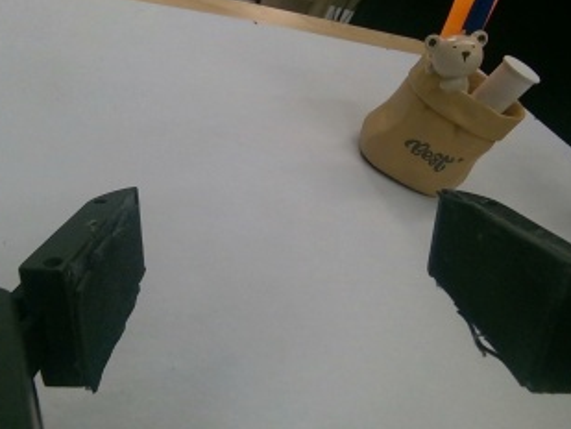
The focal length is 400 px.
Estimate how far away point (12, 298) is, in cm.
6.3
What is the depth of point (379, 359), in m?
0.188
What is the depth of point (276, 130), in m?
0.289
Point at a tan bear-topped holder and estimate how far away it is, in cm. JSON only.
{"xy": [429, 132], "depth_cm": 26.5}
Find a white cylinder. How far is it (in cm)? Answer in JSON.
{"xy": [514, 76], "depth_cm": 25.4}
